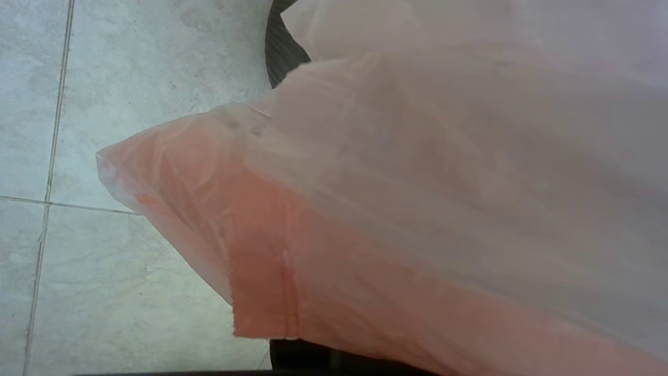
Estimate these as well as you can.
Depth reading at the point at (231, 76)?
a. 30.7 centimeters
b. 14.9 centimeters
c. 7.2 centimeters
a
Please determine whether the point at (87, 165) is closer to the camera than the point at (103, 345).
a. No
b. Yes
b
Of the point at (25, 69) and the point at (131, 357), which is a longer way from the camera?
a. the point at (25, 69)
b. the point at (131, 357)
b
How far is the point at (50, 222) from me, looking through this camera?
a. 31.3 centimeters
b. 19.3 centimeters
a
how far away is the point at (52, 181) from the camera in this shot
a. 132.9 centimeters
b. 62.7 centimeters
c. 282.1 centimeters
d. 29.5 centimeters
d
